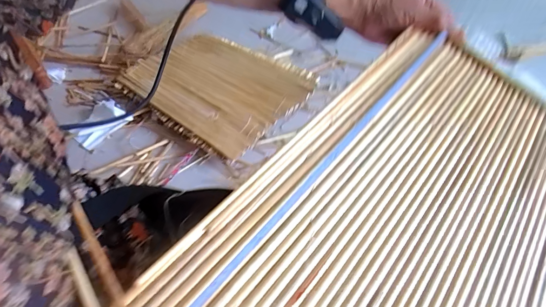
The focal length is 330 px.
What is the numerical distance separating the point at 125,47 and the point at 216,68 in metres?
0.346

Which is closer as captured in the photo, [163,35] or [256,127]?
[256,127]

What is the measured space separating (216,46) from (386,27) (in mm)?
803

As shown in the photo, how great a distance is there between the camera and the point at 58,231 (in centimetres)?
19.8

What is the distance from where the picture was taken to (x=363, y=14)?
0.397 metres

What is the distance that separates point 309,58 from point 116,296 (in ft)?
3.342

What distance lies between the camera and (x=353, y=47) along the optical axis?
1.126 m

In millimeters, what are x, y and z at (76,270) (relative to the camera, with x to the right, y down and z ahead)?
(-131, 78, 221)

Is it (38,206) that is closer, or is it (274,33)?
(38,206)

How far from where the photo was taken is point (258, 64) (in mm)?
1062

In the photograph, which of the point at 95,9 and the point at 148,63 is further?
the point at 95,9

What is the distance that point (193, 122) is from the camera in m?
0.893

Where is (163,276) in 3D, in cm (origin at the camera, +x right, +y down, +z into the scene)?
(-7.7, 8.6, 23.3)

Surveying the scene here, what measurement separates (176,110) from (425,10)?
2.247 feet

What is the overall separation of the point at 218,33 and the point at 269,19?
8.00 inches

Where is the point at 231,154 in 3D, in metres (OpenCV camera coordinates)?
(-0.103, 0.003, 0.832)

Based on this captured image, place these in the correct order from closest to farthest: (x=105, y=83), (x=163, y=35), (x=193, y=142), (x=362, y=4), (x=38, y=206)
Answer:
1. (x=38, y=206)
2. (x=362, y=4)
3. (x=193, y=142)
4. (x=105, y=83)
5. (x=163, y=35)

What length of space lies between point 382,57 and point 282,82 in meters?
0.646

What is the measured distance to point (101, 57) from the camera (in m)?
1.139

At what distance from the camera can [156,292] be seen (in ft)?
0.748

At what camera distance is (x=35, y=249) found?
17.9 centimetres

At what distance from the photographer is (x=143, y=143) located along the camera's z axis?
0.903 metres

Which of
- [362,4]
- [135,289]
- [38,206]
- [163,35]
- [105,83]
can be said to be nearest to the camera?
[38,206]
